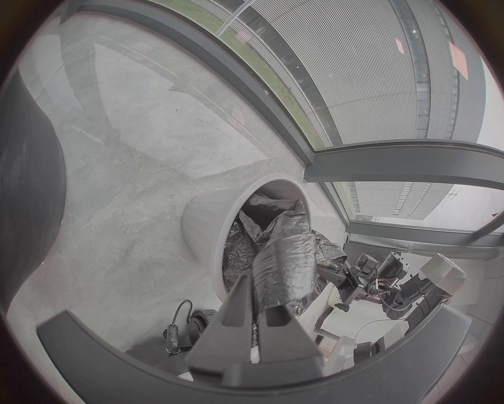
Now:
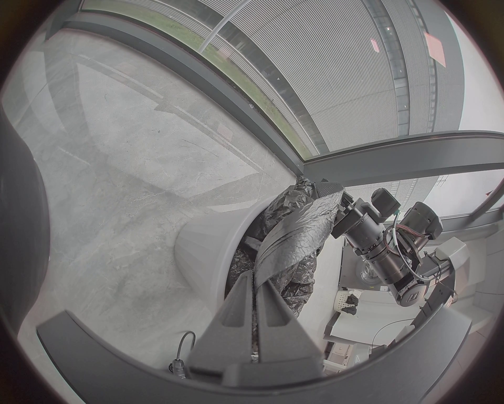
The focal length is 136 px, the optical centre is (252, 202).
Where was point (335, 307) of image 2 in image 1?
[328, 302]
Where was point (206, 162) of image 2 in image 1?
[219, 142]
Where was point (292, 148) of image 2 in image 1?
[303, 137]
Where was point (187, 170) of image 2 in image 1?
[200, 148]
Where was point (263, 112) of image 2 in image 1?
[278, 99]
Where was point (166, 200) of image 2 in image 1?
[179, 173]
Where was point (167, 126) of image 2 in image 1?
[184, 105]
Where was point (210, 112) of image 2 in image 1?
[226, 95]
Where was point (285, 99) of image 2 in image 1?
[301, 88]
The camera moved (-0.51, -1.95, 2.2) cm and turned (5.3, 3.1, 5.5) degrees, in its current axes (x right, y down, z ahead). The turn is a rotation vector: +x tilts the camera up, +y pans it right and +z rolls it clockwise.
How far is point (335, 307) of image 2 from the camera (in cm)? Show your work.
Same point in image 1: (328, 302)
Lens distortion: too large to triangulate
Estimated depth ≈ 141.9 cm
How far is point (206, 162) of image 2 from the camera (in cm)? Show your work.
Same point in image 1: (219, 142)
Lens distortion: small
With the camera's turn undone = (219, 142) rotated by (-5.3, -3.1, -5.5) degrees = (207, 159)
Parallax in y = 159 - 162 = -3 px, too small to triangulate
Estimated depth ≈ 35.7 cm
